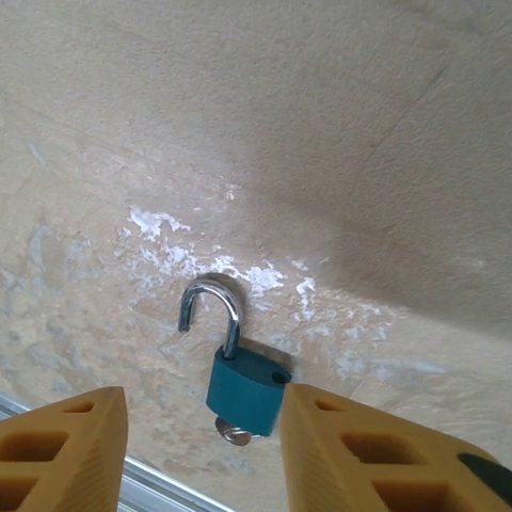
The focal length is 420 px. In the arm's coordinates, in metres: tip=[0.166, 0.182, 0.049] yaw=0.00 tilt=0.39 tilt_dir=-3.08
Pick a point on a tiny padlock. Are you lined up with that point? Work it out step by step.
Tiny padlock: pixel (249, 383)
Spot straight below the gripper: (260, 314)
Error right in the picture ≈ 0.000 m
Error up in the picture ≈ -0.019 m
Picture right, in the arm's axes = (cos(yaw), sin(yaw)) = (cos(0.00), sin(0.00)) = (1.000, 0.000)
Picture up, in the arm's axes = (-sin(yaw), cos(yaw)) = (0.000, 1.000)
Move = error right · picture right + error up · picture up = 0.000 · (1.000, 0.000) + (-0.019) · (0.000, 1.000) = (0.000, -0.019) m
Target = tip + move = (0.166, 0.182) + (0.000, -0.019) = (0.166, 0.163) m
Length of the move = √(0.000² + (-0.019)²) = 0.019 m
Lined up (within 0.02 m)? 0.019 < 0.02, so yes
